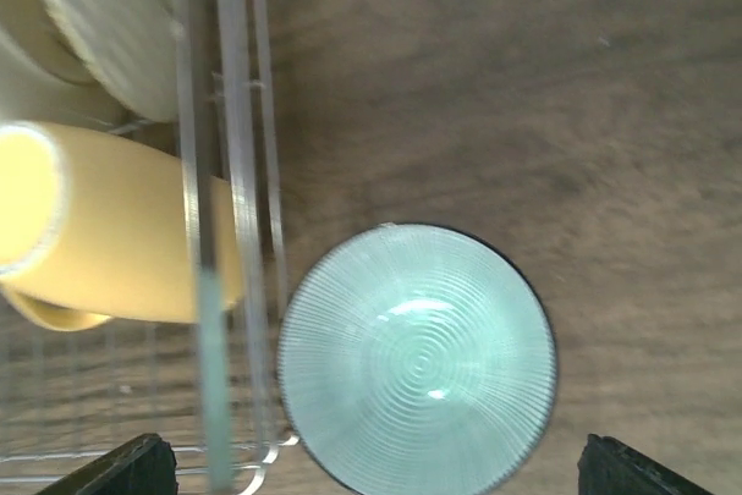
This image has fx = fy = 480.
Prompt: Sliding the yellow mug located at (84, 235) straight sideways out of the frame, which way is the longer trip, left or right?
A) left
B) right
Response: B

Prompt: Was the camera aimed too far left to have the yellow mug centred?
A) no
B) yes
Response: A

